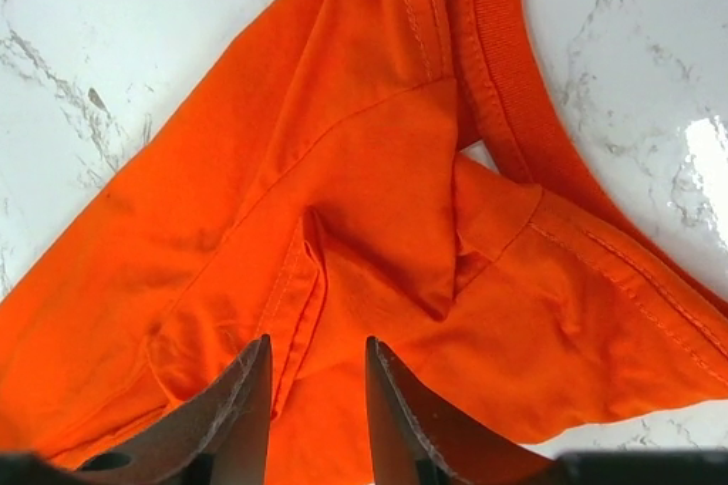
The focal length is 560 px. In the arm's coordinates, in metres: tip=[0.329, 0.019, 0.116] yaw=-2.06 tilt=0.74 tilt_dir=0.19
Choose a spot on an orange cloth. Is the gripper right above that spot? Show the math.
Orange cloth: pixel (306, 206)
Going straight down, the gripper lands at: (426, 268)
Gap right in the image ≈ -0.054 m
Gap up in the image ≈ 0.020 m
Image right, in the arm's axes = (cos(yaw), sin(yaw)) = (cos(-2.06), sin(-2.06)) = (-0.470, -0.883)
Image up, in the arm's axes = (-sin(yaw), cos(yaw)) = (0.883, -0.470)
Move = gap right × image right + gap up × image up = -0.054 × (-0.470, -0.883) + 0.020 × (0.883, -0.470) = (0.043, 0.038) m
Target = tip + move = (0.329, 0.019) + (0.043, 0.038) = (0.372, 0.057) m
Distance to move = √(0.043² + 0.038²) = 0.057 m
Lined up (within 0.02 m)? 0.057 ≥ 0.02, so no
